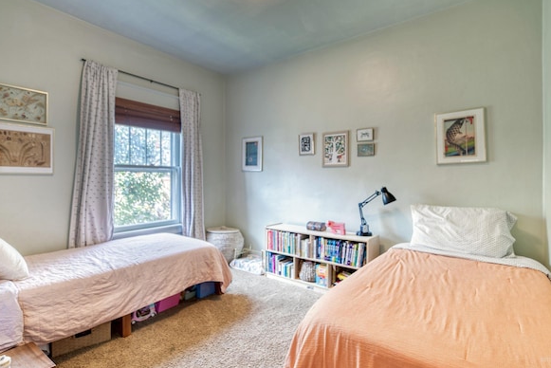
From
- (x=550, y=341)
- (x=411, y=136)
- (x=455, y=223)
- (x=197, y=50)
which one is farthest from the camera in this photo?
(x=197, y=50)

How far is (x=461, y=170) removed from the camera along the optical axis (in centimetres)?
244

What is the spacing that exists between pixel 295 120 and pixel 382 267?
7.19 feet

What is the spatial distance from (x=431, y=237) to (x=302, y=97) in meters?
2.16

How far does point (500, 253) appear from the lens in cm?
203

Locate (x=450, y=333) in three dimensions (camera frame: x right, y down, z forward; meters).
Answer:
(0.70, 0.59, 1.08)

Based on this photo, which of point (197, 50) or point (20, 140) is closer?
point (20, 140)

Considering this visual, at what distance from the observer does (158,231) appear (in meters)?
3.45

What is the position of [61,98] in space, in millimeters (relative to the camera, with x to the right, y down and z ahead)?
(-2043, -824, 2638)

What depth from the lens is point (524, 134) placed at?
217 cm

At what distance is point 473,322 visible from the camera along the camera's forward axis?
3.80 feet

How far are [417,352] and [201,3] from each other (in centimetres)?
285

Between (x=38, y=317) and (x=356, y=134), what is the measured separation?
299 centimetres

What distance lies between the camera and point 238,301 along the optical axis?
8.84ft

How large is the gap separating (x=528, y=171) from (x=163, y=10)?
346cm

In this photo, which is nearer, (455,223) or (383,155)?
(455,223)

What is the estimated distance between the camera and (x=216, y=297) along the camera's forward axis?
2.78 m

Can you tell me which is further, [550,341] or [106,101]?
[106,101]

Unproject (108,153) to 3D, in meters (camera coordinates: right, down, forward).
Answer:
(-1.75, -0.33, 2.90)

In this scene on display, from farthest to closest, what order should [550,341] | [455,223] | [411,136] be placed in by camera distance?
1. [411,136]
2. [455,223]
3. [550,341]

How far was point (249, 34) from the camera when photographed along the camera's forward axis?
2916 mm

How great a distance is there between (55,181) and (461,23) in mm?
4043

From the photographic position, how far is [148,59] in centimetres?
328
